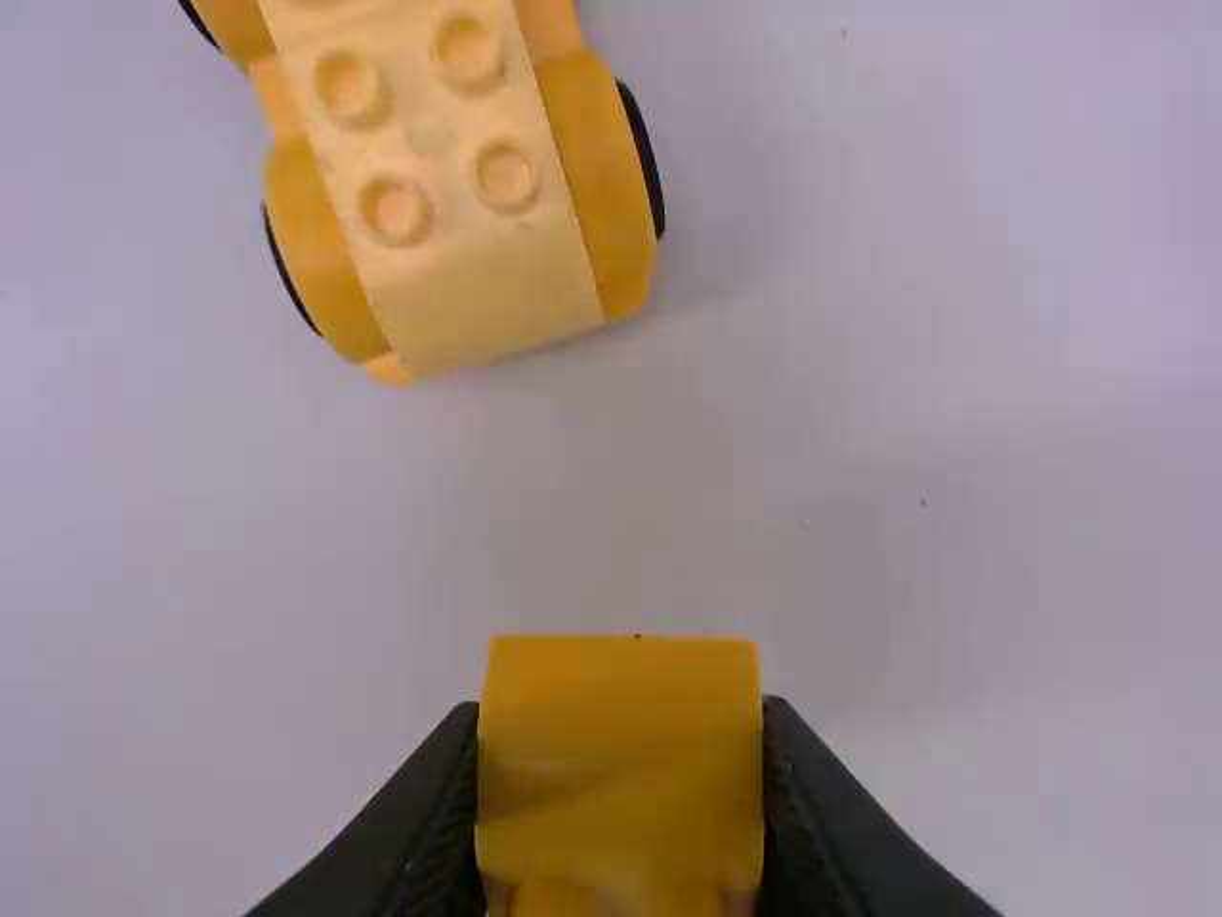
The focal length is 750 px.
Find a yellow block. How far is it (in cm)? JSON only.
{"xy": [621, 698], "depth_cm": 8.6}
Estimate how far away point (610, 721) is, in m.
0.085
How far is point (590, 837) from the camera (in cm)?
8.2
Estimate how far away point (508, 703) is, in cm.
8.6
